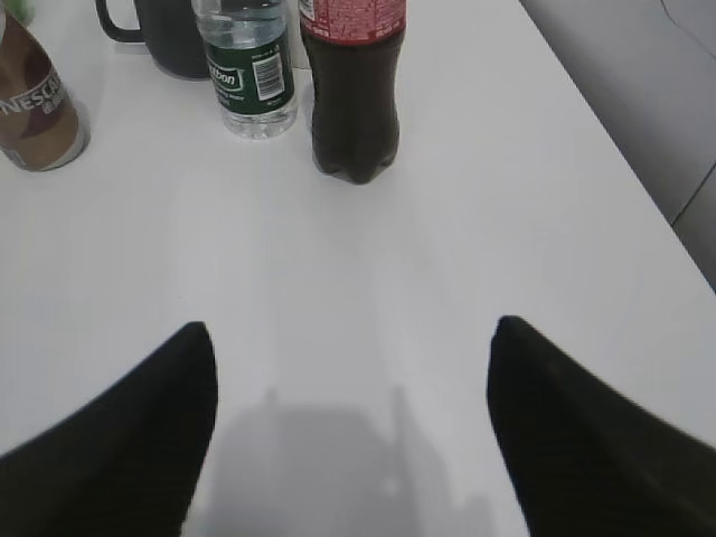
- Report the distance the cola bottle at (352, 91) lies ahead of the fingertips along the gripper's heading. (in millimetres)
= 216
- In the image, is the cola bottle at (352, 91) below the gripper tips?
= no
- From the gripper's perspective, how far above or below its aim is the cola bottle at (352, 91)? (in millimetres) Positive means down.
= -26
